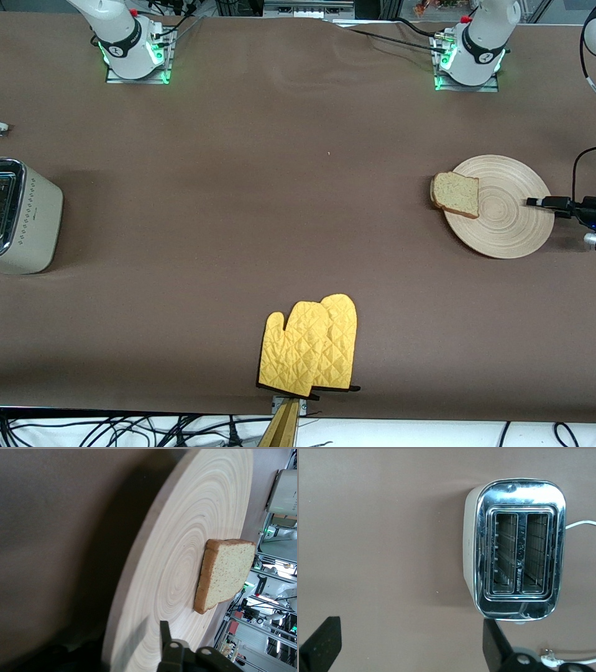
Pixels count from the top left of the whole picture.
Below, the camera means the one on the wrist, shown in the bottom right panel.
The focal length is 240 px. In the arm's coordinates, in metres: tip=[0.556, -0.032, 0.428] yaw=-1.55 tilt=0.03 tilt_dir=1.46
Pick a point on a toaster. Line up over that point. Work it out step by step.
Toaster: pixel (519, 549)
Spot straight below the gripper: (428, 539)
Gap right in the picture ~ 0.159 m
Gap up in the picture ~ 0.005 m, ignoring height (the point only appears below the landing spot because of the viewpoint)
Picture right, in the arm's axes = (cos(yaw), sin(yaw)) = (cos(-1.55), sin(-1.55)) = (0.021, -1.000)
Picture up, in the arm's axes = (-sin(yaw), cos(yaw)) = (1.000, 0.021)
Move = gap right * picture right + gap up * picture up = 0.159 * (0.021, -1.000) + 0.005 * (1.000, 0.021) = (0.008, -0.159) m
New position = tip + move = (0.556, -0.032) + (0.008, -0.159) = (0.564, -0.191) m
Length of the move = sqrt(0.008**2 + (-0.159)**2) = 0.159 m
Lined up to begin with (within 0.02 m)? 0.159 >= 0.02, so no
